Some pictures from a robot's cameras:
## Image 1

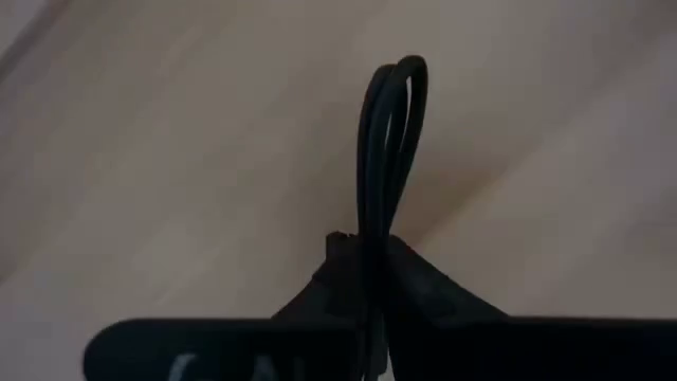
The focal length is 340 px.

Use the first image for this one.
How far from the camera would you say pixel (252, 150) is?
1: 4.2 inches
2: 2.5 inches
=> 1
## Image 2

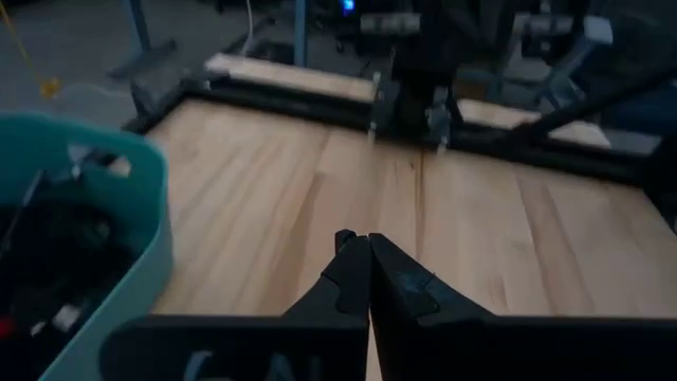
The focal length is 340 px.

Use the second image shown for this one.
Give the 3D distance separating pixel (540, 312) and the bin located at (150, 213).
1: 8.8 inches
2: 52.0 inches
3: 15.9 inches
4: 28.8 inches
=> 3
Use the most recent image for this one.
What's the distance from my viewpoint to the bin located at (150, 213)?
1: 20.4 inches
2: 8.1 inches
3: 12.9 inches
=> 3
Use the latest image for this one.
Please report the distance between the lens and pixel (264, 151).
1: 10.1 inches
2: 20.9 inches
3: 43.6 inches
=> 2
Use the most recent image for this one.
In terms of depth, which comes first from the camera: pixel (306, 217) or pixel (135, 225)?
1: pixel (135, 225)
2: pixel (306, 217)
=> 1
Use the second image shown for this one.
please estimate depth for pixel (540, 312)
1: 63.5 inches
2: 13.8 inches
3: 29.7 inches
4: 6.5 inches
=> 2
